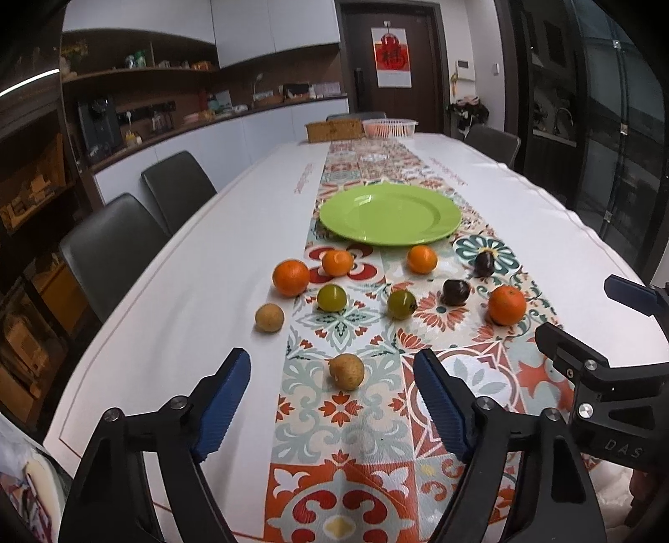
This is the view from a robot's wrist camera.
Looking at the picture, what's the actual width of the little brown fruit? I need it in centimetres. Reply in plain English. The little brown fruit: about 2.5 centimeters.
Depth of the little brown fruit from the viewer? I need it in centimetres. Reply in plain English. About 17.4 centimeters.
